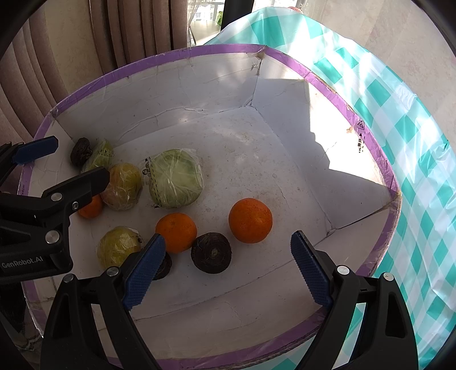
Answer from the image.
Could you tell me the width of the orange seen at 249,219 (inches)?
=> Looks like 1.7 inches.
